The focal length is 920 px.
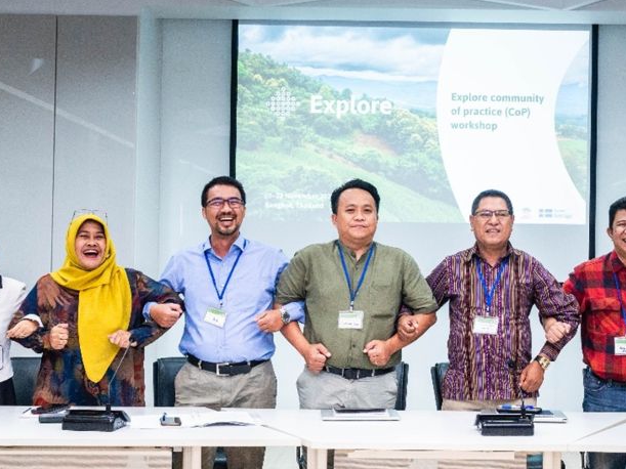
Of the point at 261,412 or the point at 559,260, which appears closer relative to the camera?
the point at 261,412

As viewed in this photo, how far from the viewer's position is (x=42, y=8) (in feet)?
20.5

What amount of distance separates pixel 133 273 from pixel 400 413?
1.33 metres

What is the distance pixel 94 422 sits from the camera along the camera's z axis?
3314 millimetres

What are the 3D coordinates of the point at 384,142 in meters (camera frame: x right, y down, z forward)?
(0.51, -0.65, 6.55)

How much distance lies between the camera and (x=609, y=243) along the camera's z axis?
6308 millimetres

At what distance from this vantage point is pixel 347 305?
3932mm

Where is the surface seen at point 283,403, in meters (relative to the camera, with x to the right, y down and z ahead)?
(-0.21, 1.24, 6.68)

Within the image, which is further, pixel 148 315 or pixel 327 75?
pixel 327 75

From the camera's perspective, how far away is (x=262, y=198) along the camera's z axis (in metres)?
6.56

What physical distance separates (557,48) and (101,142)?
321 cm

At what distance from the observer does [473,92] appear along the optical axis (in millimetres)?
6449

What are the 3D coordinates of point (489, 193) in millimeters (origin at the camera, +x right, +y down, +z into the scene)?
(768, -180, 3966)

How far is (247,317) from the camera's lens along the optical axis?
4.06 m

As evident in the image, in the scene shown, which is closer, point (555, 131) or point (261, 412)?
point (261, 412)

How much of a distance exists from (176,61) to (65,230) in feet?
4.78

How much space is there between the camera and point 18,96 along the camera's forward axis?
6294 mm

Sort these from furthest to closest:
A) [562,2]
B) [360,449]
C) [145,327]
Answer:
1. [562,2]
2. [145,327]
3. [360,449]

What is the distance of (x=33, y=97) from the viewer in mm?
6293

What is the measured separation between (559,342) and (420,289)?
637mm

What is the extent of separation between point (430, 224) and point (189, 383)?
9.60 ft

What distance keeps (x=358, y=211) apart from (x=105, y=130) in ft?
9.29

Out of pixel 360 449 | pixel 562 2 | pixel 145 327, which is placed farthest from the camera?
pixel 562 2
